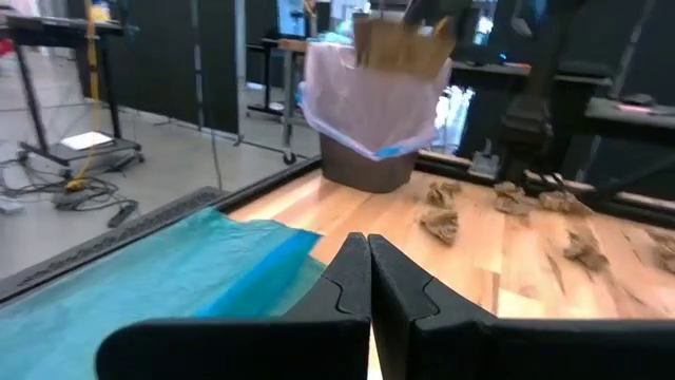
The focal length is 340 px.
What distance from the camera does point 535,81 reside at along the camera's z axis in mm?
606

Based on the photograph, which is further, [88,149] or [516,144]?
[88,149]

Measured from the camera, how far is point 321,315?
5.9cm

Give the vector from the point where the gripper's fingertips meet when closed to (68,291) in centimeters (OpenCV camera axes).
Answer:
(-24.4, 6.5, 18.0)

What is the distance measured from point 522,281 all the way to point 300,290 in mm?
271

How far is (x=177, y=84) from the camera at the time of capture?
375.3 centimetres

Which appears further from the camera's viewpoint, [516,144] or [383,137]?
[516,144]

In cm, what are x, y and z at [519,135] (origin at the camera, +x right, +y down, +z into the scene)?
(33.6, -10.8, 63.7)

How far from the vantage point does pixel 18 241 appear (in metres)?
1.677

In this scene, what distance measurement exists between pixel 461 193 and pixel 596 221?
0.780ft

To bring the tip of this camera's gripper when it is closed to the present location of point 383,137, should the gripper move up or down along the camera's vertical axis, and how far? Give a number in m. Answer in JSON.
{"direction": "up", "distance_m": 0.109}

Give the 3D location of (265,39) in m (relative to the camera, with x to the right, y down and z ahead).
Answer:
(-0.998, -2.042, 4.518)

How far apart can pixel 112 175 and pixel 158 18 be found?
1924mm

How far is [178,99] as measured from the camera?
150.76 inches

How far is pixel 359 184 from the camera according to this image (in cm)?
62.8

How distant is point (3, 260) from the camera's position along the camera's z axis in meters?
1.542

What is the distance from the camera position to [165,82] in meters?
3.796

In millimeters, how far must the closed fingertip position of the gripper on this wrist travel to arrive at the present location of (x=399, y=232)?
394

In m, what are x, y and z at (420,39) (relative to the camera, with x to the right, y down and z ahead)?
(0.115, -0.221, 0.488)

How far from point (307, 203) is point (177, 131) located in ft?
12.273

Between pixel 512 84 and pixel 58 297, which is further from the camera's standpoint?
pixel 512 84

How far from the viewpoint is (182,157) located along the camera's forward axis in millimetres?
3064

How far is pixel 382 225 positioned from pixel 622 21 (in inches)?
98.74

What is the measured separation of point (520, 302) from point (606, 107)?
956 mm

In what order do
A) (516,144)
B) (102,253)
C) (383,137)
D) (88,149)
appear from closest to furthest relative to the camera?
(102,253)
(383,137)
(516,144)
(88,149)

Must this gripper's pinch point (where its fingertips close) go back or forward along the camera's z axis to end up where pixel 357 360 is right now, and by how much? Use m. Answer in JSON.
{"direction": "back", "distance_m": 0.073}

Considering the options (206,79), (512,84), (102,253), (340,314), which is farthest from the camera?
(206,79)
